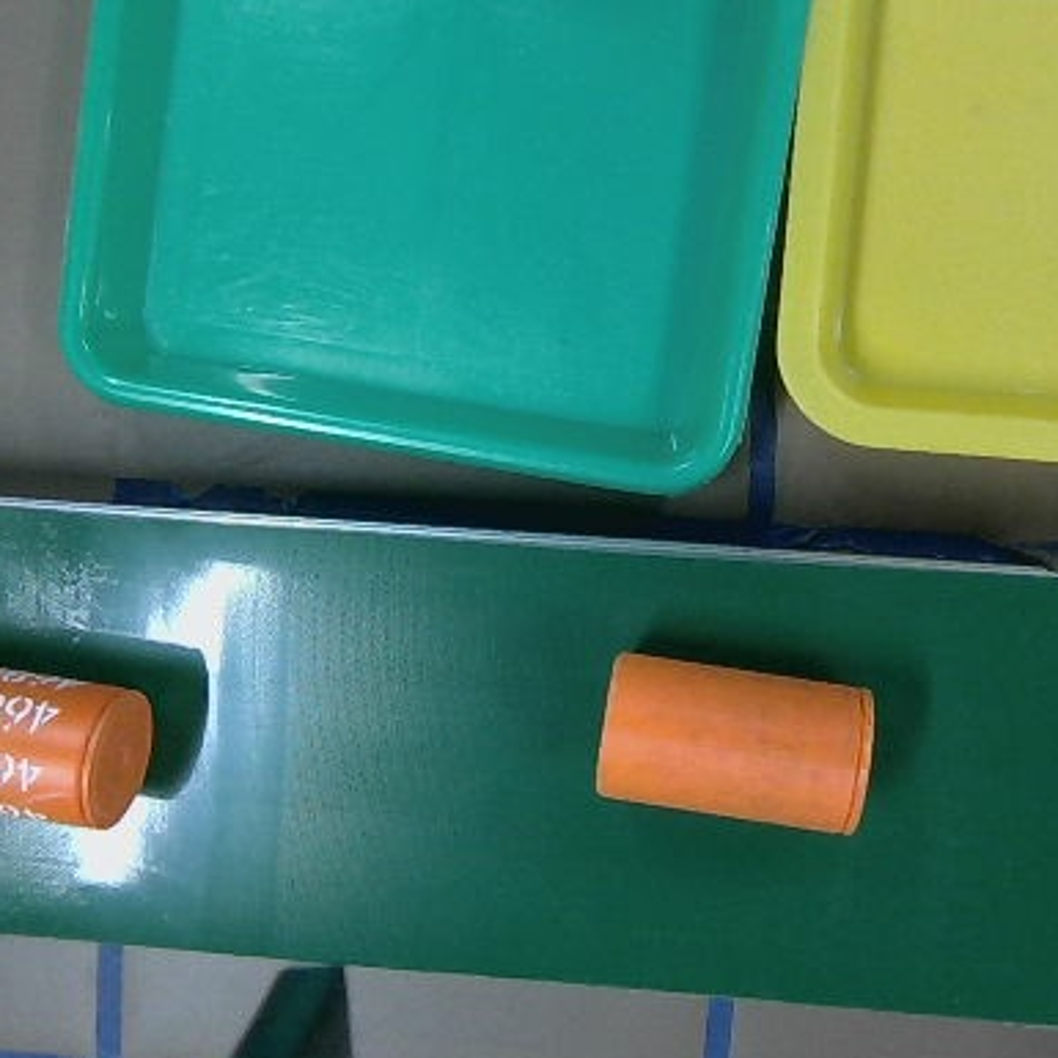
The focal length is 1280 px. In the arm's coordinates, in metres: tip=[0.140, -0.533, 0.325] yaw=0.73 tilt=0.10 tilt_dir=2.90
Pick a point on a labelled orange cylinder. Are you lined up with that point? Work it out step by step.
Labelled orange cylinder: at (713, 740)
Going straight down, the gripper lands at: (720, 689)
Gap right in the picture ≈ -0.003 m
Gap up in the picture ≈ -0.015 m
Picture right, in the arm's axes = (cos(yaw), sin(yaw)) = (cos(0.73), sin(0.73)) = (0.745, 0.667)
Picture up, in the arm's axes = (-sin(yaw), cos(yaw)) = (-0.667, 0.745)
Move = gap right * picture right + gap up * picture up = -0.003 * (0.745, 0.667) + (-0.015) * (-0.667, 0.745) = (0.008, -0.013) m
Target = tip + move = (0.140, -0.533) + (0.008, -0.013) = (0.148, -0.546) m
Distance to move = sqrt(0.008^2 + (-0.013)^2) = 0.015 m
Lined up (within 0.02 m)? 0.015 < 0.02, so yes
